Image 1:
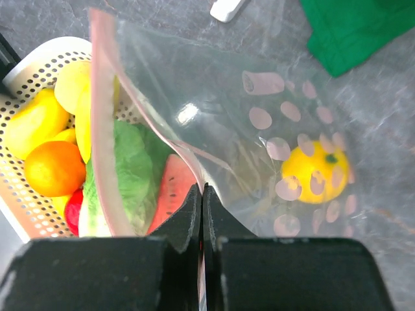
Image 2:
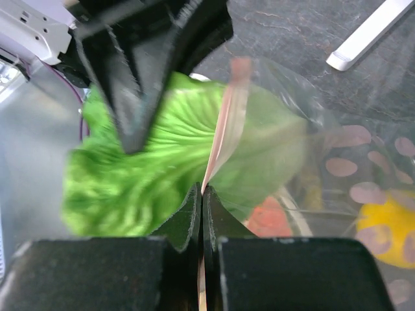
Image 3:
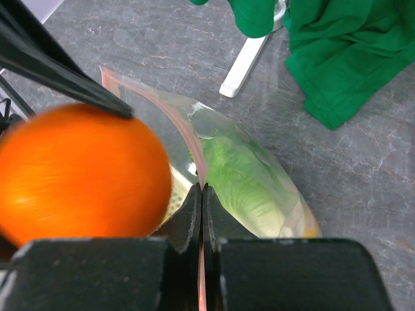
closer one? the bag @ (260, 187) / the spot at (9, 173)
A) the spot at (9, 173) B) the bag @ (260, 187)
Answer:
A
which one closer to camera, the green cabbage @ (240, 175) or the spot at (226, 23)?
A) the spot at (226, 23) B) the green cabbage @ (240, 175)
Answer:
B
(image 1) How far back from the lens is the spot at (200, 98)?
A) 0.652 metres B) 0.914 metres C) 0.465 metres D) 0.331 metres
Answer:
D
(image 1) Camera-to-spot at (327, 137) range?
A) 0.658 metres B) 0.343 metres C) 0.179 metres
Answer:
B
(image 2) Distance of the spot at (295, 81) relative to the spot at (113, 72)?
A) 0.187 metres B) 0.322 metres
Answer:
B
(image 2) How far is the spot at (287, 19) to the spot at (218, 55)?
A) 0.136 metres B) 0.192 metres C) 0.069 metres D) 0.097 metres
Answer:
A
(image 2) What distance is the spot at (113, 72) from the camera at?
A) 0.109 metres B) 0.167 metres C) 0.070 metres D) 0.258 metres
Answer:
B
